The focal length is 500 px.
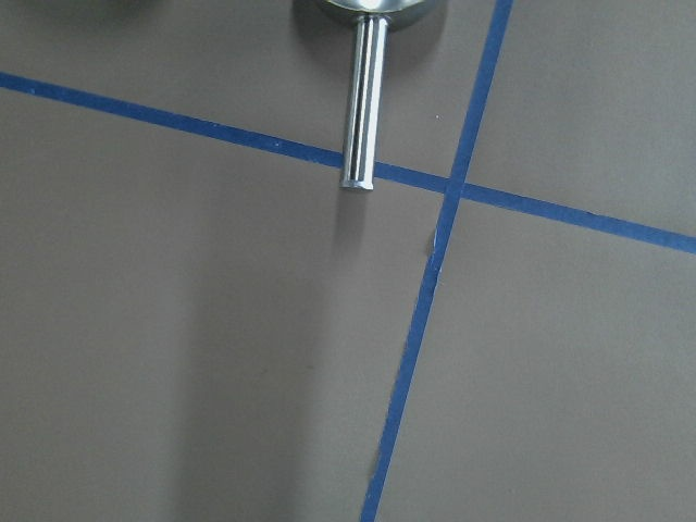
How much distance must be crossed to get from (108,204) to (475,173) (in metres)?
0.244

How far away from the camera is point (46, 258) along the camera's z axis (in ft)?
1.125

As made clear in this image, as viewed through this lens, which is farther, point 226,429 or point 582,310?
point 226,429

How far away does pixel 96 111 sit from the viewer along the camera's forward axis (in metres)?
0.333

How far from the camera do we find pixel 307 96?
323 millimetres

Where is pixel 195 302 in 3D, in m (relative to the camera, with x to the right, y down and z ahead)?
(-0.104, 0.029, 0.339)

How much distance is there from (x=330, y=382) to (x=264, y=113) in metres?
0.182

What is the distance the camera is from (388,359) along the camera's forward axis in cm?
33.4

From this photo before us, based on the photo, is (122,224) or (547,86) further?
(122,224)

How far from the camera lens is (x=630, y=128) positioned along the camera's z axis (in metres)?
0.313

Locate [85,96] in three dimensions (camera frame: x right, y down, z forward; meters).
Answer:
(-0.175, -0.108, 0.332)

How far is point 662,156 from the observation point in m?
0.313

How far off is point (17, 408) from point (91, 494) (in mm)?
80

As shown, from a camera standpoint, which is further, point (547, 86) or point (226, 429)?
point (226, 429)

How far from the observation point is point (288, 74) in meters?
0.323

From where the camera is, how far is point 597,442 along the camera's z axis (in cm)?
33.0

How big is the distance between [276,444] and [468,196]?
210mm

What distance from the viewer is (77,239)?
0.340m

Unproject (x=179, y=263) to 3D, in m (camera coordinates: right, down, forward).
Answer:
(-0.114, 0.003, 0.337)

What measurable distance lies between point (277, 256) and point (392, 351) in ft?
0.324

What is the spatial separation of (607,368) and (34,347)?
0.387m
